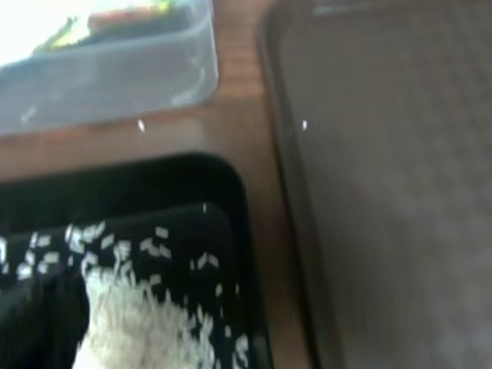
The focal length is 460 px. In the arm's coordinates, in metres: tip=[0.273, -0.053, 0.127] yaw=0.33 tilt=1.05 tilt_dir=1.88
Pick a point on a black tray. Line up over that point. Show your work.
Black tray: pixel (178, 195)
Going straight down, the gripper lands at: (280, 366)
Gap right in the image ≈ -0.056 m
Gap up in the image ≈ 0.077 m
Image right, in the arm's axes = (cos(yaw), sin(yaw)) = (cos(0.33), sin(0.33)) = (0.946, 0.324)
Image up, in the arm's axes = (-sin(yaw), cos(yaw)) = (-0.324, 0.946)
Move = gap right × image right + gap up × image up = -0.056 × (0.946, 0.324) + 0.077 × (-0.324, 0.946) = (-0.078, 0.055) m
New position = tip + move = (0.273, -0.053) + (-0.078, 0.055) = (0.195, 0.002) m
Distance to move = √((-0.078)² + 0.055²) = 0.095 m
Lined up before the move (within 0.02 m)? 0.095 ≥ 0.02, so no
